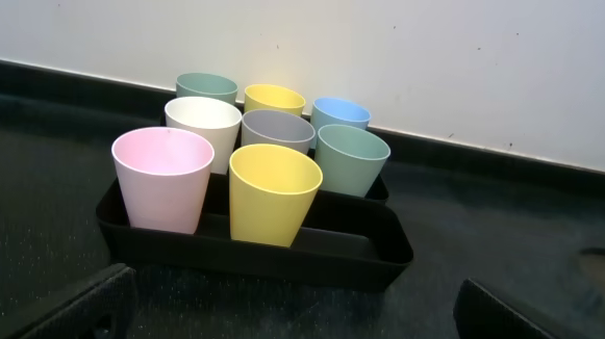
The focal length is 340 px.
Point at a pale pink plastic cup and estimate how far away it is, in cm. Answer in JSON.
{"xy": [164, 155], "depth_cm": 29.6}
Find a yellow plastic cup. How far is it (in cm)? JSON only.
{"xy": [275, 173], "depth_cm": 31.1}
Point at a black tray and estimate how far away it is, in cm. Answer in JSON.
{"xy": [360, 261], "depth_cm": 27.3}
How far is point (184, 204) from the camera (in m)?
0.264
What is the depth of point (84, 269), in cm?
26.1
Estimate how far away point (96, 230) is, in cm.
29.6
